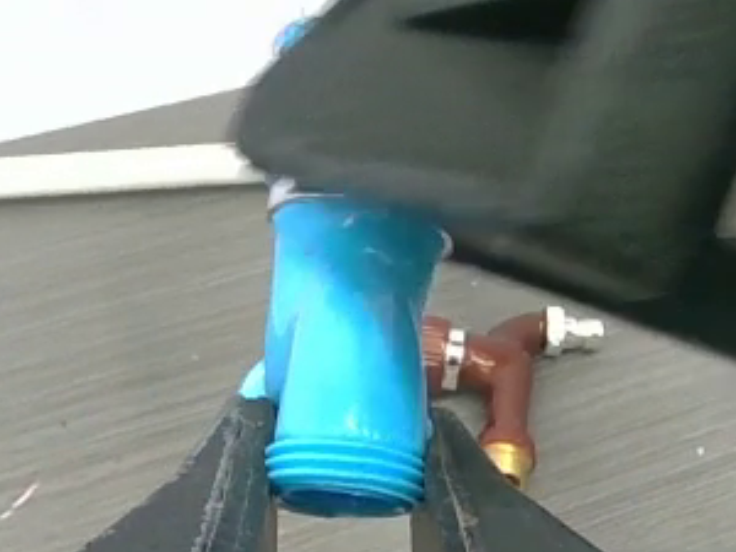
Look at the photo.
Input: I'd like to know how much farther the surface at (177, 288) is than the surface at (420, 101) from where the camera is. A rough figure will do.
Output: 17 inches
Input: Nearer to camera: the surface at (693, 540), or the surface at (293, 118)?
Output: the surface at (293, 118)
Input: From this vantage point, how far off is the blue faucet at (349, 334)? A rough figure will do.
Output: 5 inches
